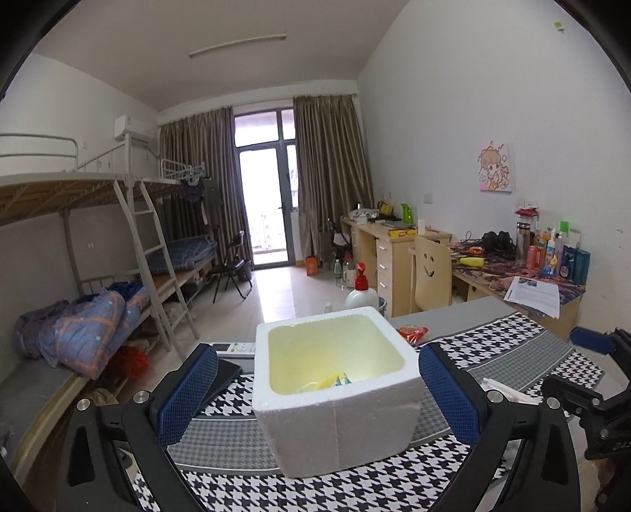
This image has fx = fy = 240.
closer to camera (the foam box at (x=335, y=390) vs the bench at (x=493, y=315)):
the foam box
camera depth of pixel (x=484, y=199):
1.3m
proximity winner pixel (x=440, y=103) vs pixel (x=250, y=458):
pixel (x=250, y=458)
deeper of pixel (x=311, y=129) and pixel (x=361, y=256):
pixel (x=311, y=129)
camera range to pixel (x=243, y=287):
3.1m
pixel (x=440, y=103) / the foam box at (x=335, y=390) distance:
2.1m
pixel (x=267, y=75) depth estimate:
2.6m
